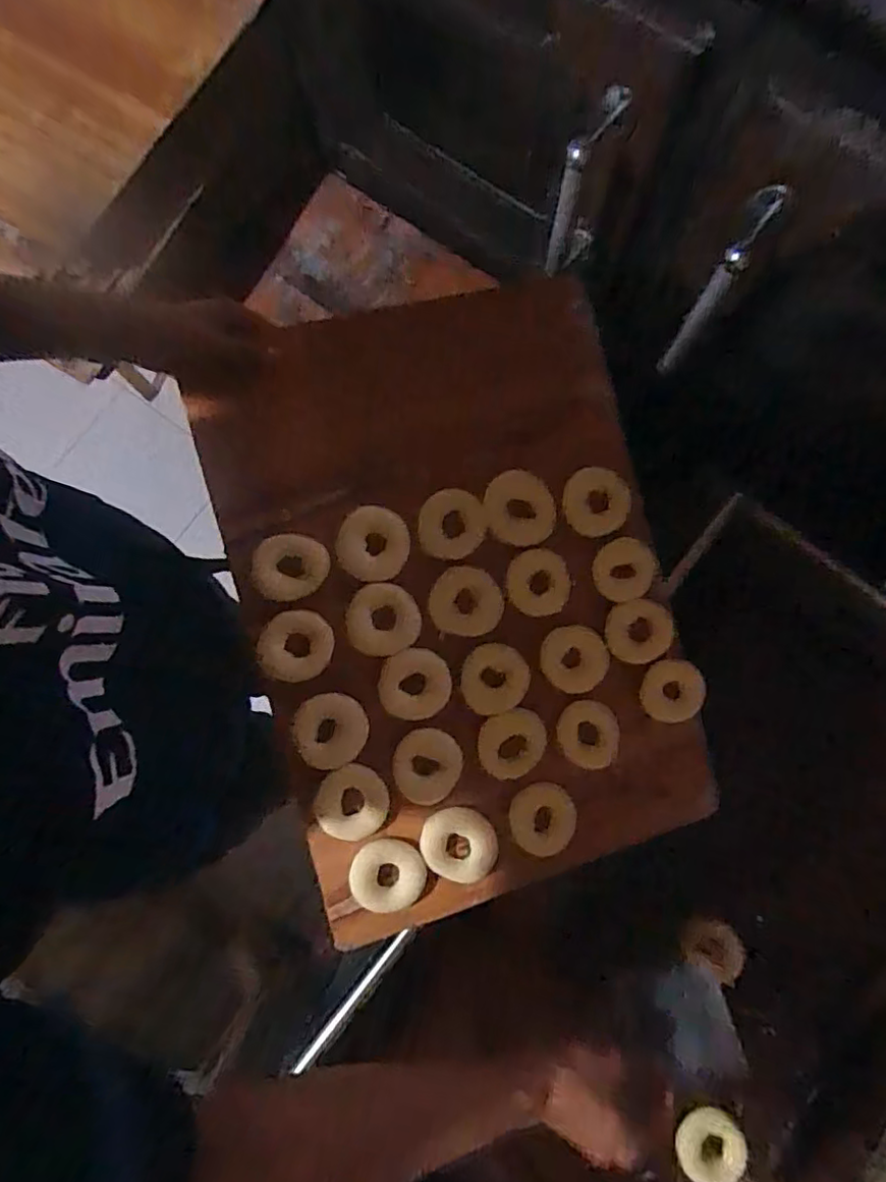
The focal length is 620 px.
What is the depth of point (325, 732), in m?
0.59
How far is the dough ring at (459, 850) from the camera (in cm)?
61.8
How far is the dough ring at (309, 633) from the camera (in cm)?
60.2
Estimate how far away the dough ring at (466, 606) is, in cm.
62.7
